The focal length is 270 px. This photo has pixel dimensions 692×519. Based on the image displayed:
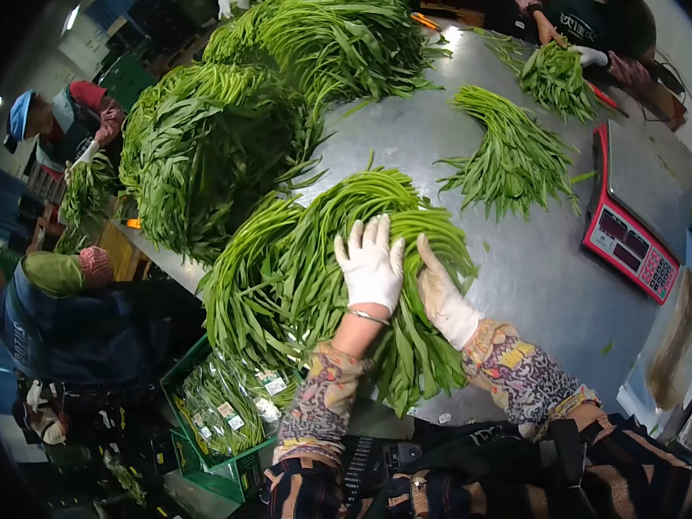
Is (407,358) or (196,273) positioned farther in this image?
(196,273)

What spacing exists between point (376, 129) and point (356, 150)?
68 millimetres

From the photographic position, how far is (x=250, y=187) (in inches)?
20.85

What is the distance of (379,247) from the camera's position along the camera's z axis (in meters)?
0.354

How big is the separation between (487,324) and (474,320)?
0.061ft

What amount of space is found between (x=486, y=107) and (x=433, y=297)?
0.404m

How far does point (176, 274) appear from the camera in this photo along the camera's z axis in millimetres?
596

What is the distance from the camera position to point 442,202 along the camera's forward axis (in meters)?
0.453

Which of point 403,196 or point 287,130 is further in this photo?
point 287,130

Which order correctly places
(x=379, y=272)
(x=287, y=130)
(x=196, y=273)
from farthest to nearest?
(x=196, y=273) → (x=287, y=130) → (x=379, y=272)

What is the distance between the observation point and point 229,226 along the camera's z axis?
20.47 inches

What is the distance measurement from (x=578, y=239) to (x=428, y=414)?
43.1cm

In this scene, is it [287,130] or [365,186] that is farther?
[287,130]

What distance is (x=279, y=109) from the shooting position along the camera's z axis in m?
0.472

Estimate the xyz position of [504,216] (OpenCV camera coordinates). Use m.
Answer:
(0.288, -0.080, 0.418)

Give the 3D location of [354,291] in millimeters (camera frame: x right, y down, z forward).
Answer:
(11, 42, 352)

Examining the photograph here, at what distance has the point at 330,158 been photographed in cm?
54.3

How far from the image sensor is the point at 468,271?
1.312 feet

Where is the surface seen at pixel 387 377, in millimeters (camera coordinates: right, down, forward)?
(65, 190, 392)

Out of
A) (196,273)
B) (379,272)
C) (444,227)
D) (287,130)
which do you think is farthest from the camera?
(196,273)

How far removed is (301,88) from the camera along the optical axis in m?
0.561

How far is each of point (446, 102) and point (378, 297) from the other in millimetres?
490

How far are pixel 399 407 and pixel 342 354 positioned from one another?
0.180 metres
